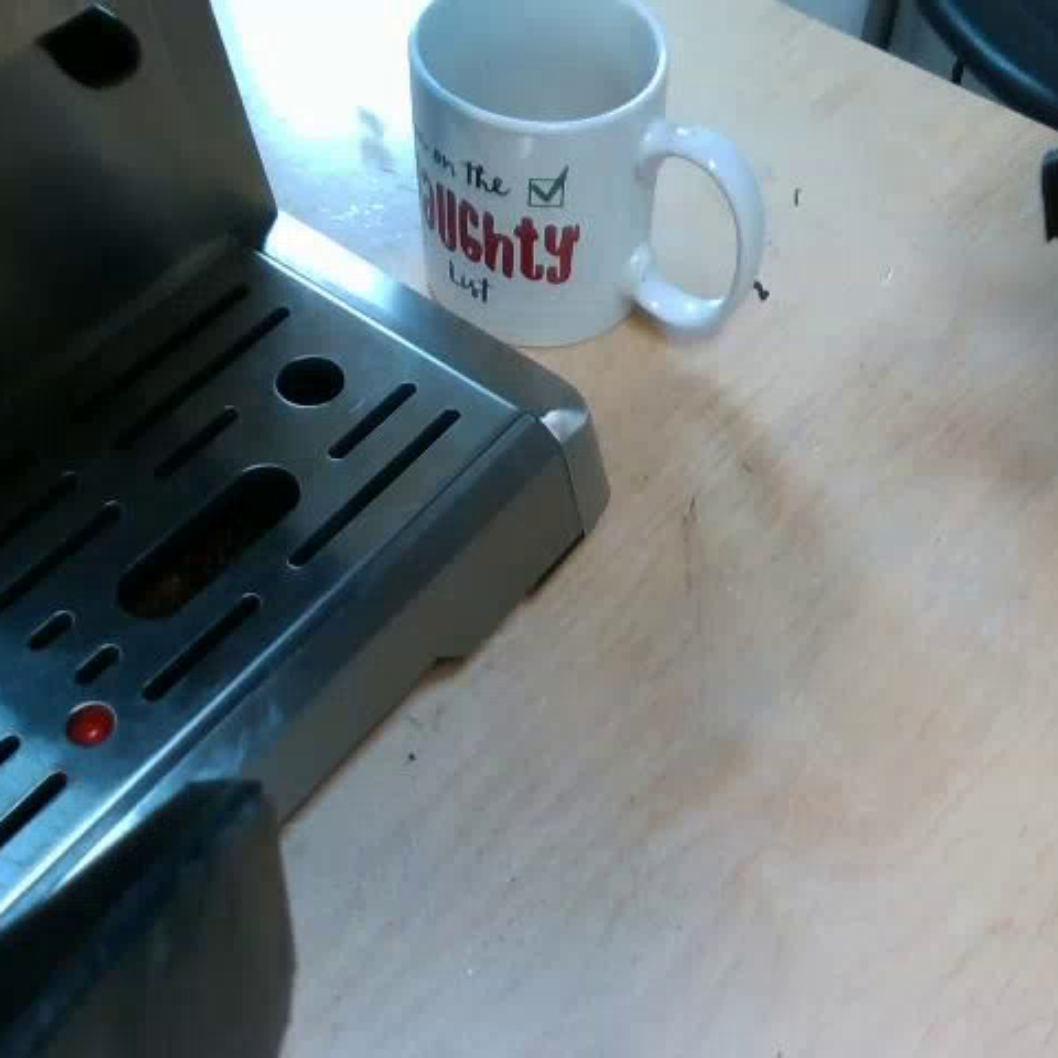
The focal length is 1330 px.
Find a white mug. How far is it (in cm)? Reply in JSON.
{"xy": [543, 168], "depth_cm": 40.2}
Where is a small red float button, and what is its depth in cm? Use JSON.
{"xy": [89, 721], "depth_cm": 31.3}
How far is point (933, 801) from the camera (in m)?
0.382
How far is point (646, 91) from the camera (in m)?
0.404
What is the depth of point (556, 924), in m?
0.351
